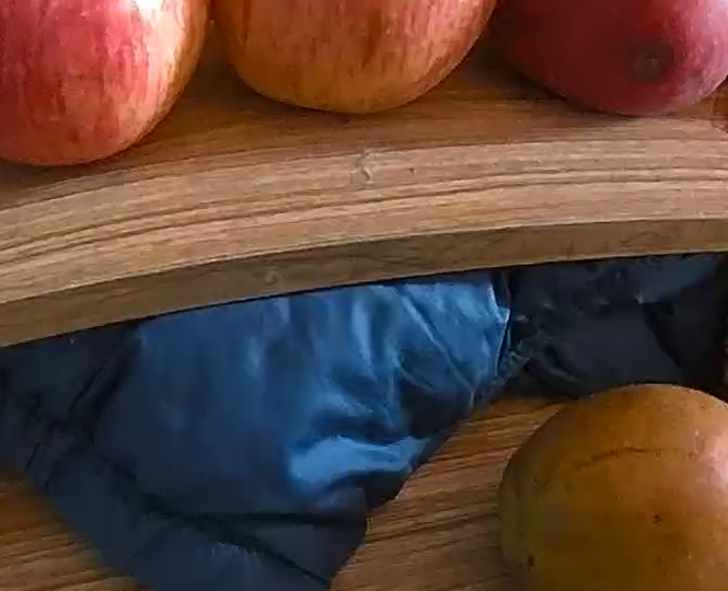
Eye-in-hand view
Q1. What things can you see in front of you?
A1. I can see several pieces of fruit, a curved wooden piece, some shiny padded fabric and a wood-grain surface.

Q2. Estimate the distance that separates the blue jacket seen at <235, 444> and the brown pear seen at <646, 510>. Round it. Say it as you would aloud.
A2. eight centimetres

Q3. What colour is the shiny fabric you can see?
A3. Blue, darker in places

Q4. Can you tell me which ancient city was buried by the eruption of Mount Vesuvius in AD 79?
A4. Pompeii

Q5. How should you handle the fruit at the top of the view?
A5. I should grip it gently and evenly so that it doesn't bruise.

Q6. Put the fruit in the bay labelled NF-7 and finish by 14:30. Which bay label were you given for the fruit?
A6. The fruit should go in the bay labelled NF-7.

